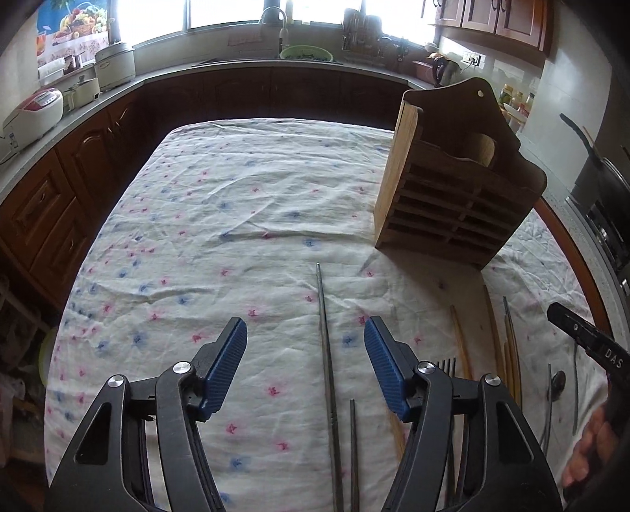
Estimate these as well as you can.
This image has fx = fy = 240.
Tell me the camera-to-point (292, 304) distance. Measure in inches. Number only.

7.3

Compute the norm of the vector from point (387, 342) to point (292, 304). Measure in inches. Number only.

4.1

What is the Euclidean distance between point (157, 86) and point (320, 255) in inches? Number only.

54.1

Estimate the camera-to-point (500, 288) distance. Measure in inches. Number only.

8.3

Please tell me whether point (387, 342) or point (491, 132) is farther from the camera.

point (491, 132)

